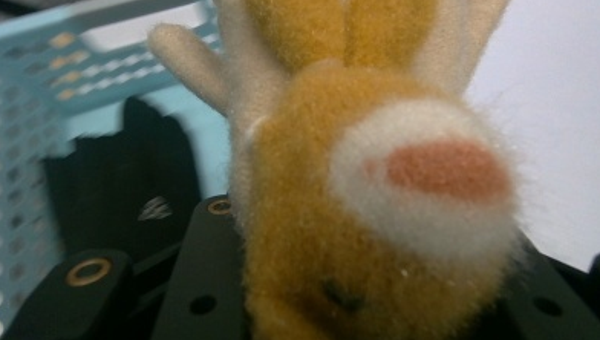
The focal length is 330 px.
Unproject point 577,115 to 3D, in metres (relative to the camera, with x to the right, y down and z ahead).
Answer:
(0.232, -0.045, 0.268)

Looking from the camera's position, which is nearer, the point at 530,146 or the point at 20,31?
the point at 20,31

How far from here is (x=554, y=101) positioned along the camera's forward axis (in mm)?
273

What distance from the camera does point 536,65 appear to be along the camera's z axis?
284 millimetres

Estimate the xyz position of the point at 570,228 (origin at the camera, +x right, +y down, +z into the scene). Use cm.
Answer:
(20.2, 4.4, 24.1)

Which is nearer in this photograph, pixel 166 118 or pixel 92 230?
pixel 92 230

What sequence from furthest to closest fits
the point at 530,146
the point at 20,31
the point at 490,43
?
the point at 490,43, the point at 530,146, the point at 20,31

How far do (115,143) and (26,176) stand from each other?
0.057 m

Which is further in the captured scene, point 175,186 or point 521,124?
point 521,124

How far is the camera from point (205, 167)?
0.258 metres

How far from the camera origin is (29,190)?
0.720ft

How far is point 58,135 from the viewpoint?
26.3cm

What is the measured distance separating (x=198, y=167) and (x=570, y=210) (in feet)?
0.928

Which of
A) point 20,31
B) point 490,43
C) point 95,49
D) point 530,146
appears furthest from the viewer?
point 490,43

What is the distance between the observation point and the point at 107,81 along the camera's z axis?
0.858 ft

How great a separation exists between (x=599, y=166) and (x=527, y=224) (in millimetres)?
81

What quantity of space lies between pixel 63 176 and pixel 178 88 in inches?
4.21

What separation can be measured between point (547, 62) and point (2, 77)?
424mm

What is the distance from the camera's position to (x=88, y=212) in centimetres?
21.9

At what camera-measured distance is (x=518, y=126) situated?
0.875 feet

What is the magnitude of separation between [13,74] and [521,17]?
416 mm

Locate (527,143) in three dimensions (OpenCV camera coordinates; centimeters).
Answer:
(18.4, -2.2, 26.2)

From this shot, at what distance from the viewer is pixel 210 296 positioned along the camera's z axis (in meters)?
0.062
